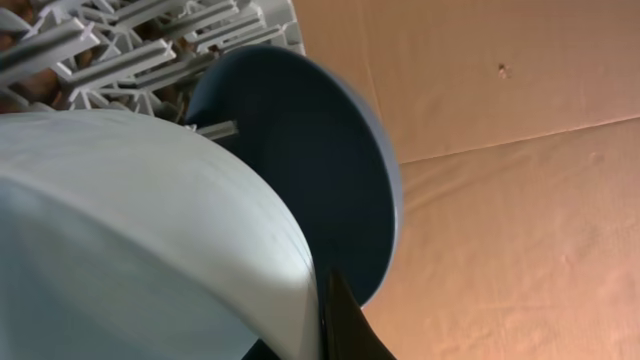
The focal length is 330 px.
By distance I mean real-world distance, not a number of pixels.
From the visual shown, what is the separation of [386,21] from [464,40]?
0.413 feet

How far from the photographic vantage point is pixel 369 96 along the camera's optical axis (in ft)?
1.847

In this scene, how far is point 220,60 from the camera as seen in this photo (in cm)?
22.3

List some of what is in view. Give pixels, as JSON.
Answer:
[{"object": "white bowl", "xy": [131, 230]}]

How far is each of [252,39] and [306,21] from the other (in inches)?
7.43

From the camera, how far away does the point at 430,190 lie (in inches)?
22.45

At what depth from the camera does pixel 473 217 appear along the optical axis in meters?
0.558

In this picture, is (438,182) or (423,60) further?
(438,182)

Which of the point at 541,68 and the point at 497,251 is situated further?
the point at 497,251

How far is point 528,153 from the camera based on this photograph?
50.9 centimetres

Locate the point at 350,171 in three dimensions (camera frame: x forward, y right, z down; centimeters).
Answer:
(20.9, 2.2, -0.4)

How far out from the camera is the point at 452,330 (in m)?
0.617

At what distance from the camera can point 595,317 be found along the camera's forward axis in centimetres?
53.5

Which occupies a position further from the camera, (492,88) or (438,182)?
(438,182)

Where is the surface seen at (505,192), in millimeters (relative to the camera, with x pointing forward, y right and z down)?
(533, 312, 23)

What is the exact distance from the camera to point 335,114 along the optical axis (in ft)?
0.650

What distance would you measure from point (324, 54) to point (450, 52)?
8.15 inches

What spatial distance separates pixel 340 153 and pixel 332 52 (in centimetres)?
40.8
